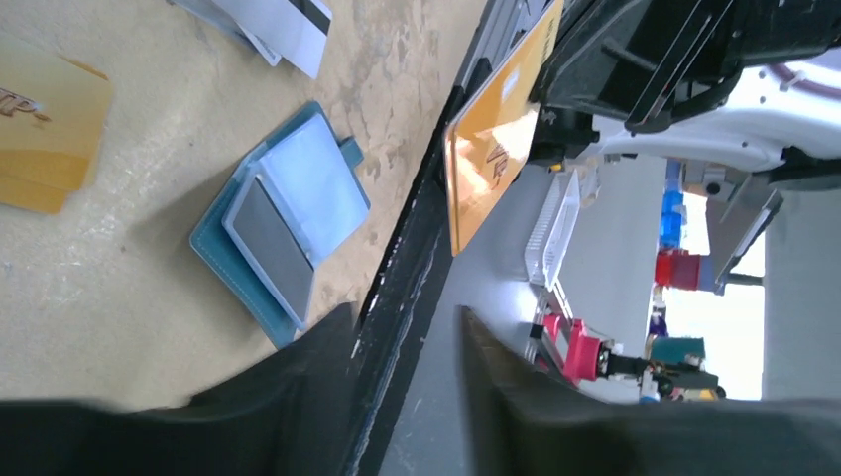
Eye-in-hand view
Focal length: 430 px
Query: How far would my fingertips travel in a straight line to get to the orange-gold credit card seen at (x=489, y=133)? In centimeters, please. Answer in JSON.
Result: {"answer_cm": 7}
